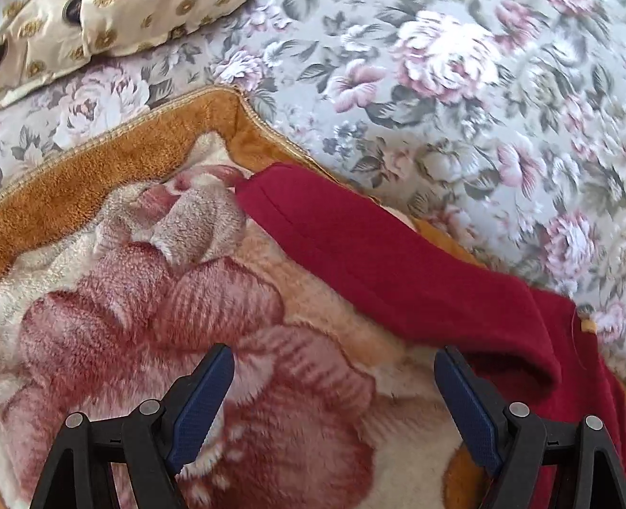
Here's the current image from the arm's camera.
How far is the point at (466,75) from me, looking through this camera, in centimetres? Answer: 24.3 centimetres
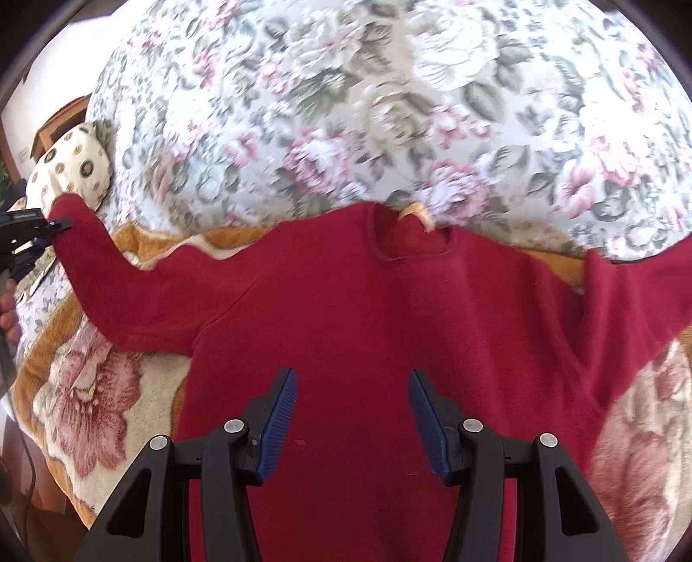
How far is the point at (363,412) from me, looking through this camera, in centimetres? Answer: 15.8 centimetres
